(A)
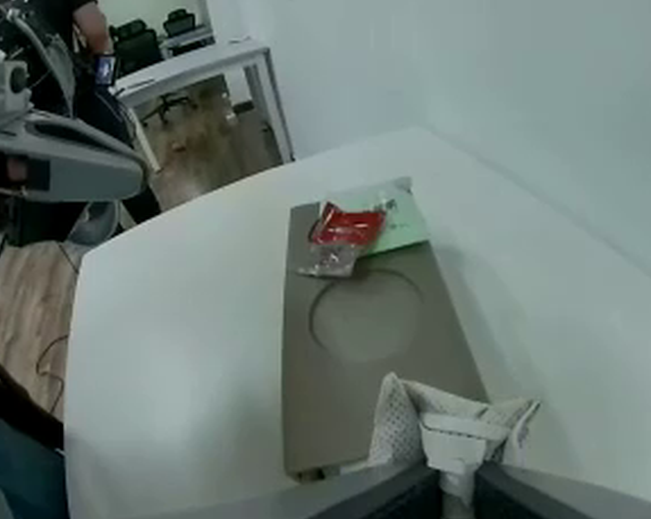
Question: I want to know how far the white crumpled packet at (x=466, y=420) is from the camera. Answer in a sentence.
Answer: The z-distance from the camera to the white crumpled packet at (x=466, y=420) is 3.8 inches.

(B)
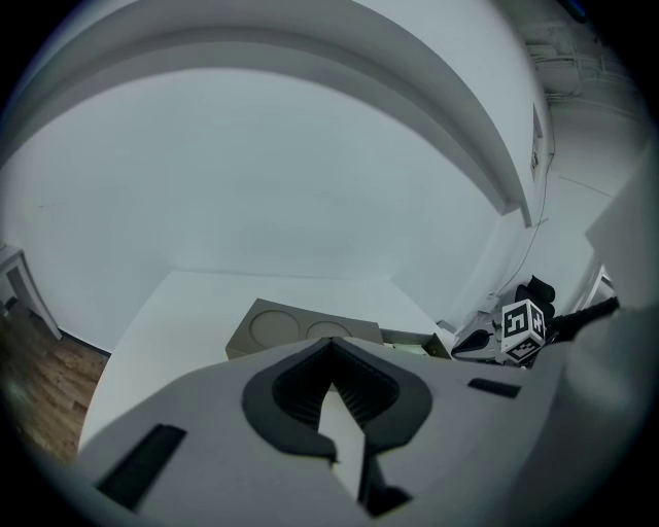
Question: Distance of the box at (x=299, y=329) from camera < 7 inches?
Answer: No

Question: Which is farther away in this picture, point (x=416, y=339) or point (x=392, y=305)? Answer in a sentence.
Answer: Between point (x=392, y=305) and point (x=416, y=339), the one that lies farther from the camera is point (x=392, y=305).

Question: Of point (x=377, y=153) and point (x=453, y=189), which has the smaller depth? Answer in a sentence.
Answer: For point (x=377, y=153) versus point (x=453, y=189), closer to the camera is point (x=377, y=153).

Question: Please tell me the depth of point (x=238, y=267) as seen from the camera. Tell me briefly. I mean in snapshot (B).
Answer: Point (x=238, y=267) sits 16.8 inches from the camera.

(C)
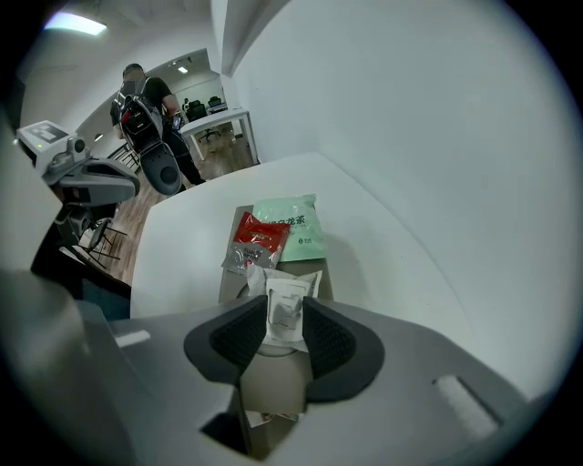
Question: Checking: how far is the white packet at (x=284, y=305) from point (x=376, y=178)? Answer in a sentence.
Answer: The vector from the white packet at (x=284, y=305) to point (x=376, y=178) has a length of 12.4 inches.

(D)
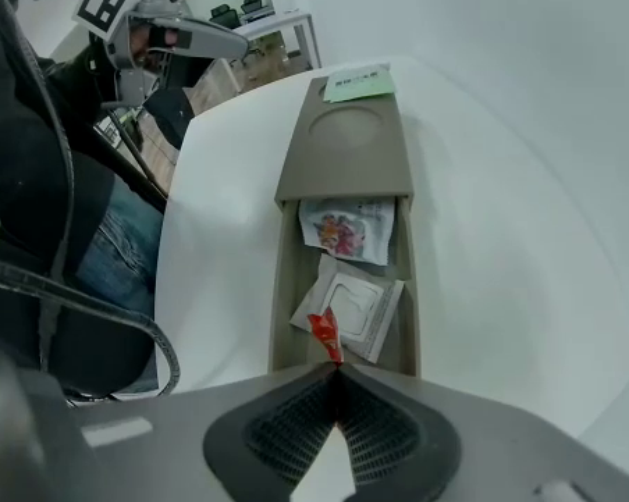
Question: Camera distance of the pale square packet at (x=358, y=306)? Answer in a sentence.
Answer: From the viewpoint of this photo, the pale square packet at (x=358, y=306) is 7.0 inches away.

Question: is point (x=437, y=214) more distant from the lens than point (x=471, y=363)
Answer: Yes

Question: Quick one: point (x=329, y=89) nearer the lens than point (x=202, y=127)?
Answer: Yes

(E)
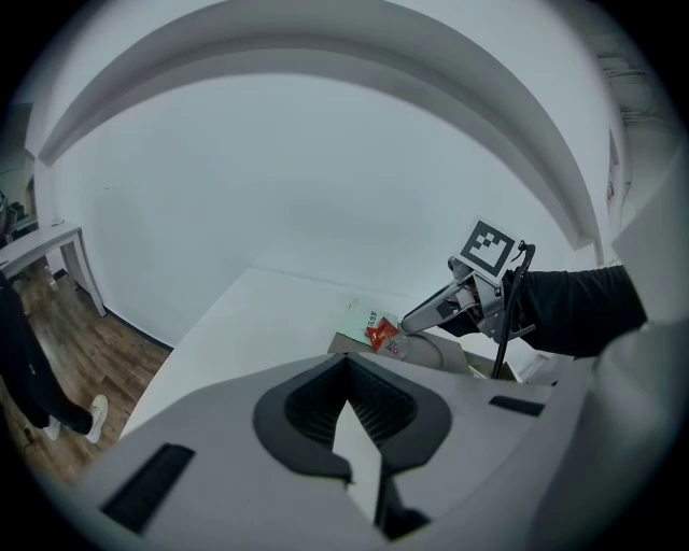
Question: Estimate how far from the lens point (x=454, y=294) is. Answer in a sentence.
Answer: In this image, the depth of point (x=454, y=294) is roughly 7.2 inches.

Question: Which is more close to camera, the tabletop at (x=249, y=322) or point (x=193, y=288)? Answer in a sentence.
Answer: The nearer to the camera, of the tabletop at (x=249, y=322) and point (x=193, y=288), is the tabletop at (x=249, y=322).

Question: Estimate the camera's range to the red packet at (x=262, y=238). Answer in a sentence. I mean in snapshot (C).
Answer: The scene depth at the red packet at (x=262, y=238) is 6.1 inches.

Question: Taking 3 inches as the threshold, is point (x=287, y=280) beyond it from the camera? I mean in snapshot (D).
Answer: Yes

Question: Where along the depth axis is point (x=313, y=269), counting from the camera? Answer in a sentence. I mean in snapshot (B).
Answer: From where the picture was taken, point (x=313, y=269) is about 20.0 inches away.

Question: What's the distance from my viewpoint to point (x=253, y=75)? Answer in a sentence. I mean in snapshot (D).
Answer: Seen from the camera, point (x=253, y=75) lies at a depth of 101.2 inches.

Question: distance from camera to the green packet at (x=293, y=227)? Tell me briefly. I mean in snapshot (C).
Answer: The depth of the green packet at (x=293, y=227) is 6.4 inches.

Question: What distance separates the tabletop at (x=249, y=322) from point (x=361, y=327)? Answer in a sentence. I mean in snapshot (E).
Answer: Going straight from the tabletop at (x=249, y=322) to point (x=361, y=327) covers 8.5 inches.

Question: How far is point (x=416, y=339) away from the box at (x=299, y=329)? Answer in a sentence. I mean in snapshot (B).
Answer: The estimated distance from the box at (x=299, y=329) to point (x=416, y=339) is 10.8 inches.

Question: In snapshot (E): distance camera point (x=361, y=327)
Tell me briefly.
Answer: Point (x=361, y=327) lies at roughly 10.0 inches from the camera.

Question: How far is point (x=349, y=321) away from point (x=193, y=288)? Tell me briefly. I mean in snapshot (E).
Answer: distance from point (x=349, y=321) to point (x=193, y=288) is roughly 25.2 inches

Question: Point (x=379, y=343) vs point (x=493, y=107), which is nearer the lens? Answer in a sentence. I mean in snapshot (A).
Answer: Measured from the camera, the closer of point (x=379, y=343) and point (x=493, y=107) is point (x=379, y=343).

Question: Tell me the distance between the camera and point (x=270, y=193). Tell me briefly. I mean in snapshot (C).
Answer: The scene depth at point (x=270, y=193) is 12.6 inches.

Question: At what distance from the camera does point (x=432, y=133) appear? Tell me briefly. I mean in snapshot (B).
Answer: The camera is separated from point (x=432, y=133) by 15.6 inches.

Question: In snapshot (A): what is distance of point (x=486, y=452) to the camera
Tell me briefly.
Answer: Point (x=486, y=452) lies at roughly 3.5 inches from the camera.

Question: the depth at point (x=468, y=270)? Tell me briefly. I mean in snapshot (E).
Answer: Measured from the camera, point (x=468, y=270) is 6.8 inches away.

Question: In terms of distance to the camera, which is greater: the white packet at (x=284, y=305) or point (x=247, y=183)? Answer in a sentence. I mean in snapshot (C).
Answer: Of the two, the white packet at (x=284, y=305) and point (x=247, y=183), the farther is point (x=247, y=183).

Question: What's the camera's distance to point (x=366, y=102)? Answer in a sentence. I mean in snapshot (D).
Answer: The estimated depth of point (x=366, y=102) from the camera is 8.4 inches.

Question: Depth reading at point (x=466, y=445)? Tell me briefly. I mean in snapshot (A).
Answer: Point (x=466, y=445) lies at roughly 3.6 inches from the camera.

